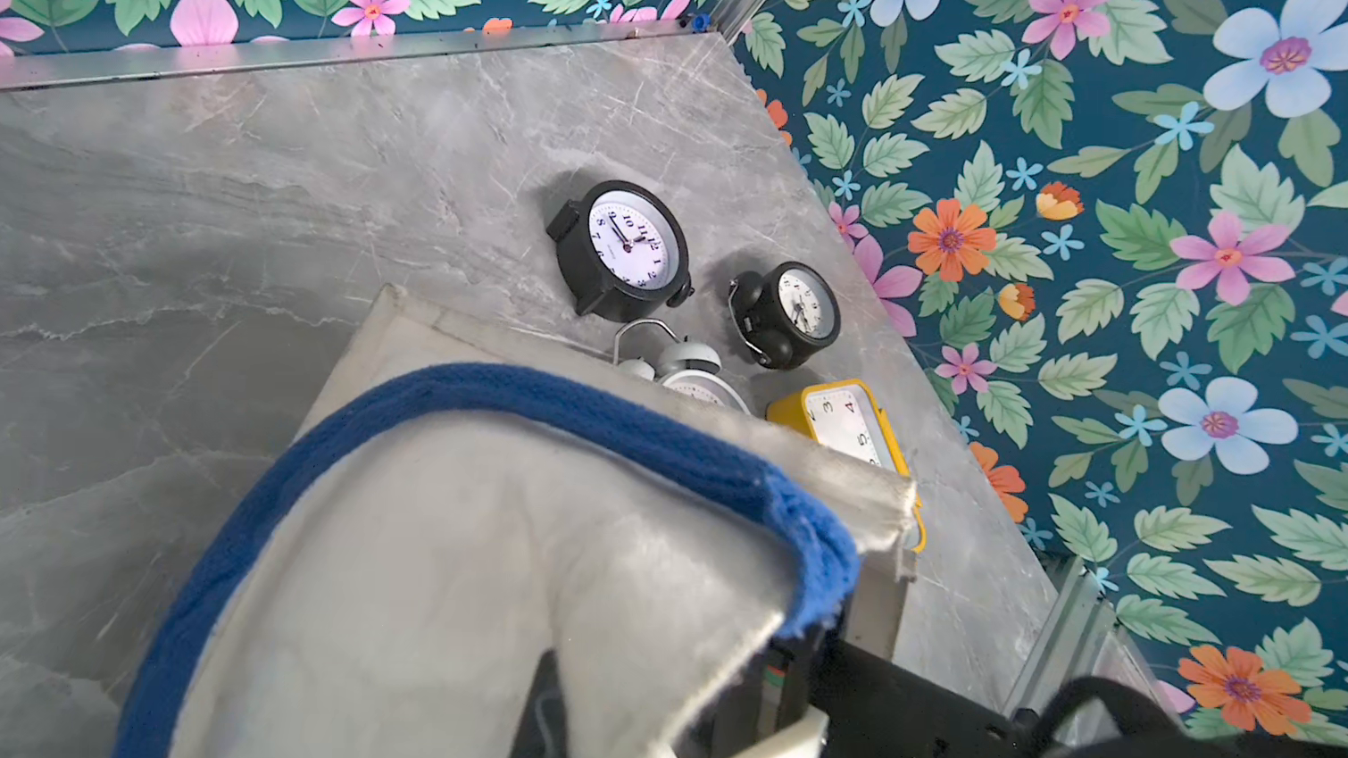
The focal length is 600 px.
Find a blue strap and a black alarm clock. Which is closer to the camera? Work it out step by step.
Blue strap: at (775, 504), depth ≈ 9.9 cm
Black alarm clock: at (614, 233), depth ≈ 47.5 cm
Comparison: 9.9 < 47.5
Closer to the camera: blue strap
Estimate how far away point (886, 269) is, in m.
0.71
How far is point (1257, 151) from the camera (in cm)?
47.0
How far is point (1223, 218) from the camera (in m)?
0.49
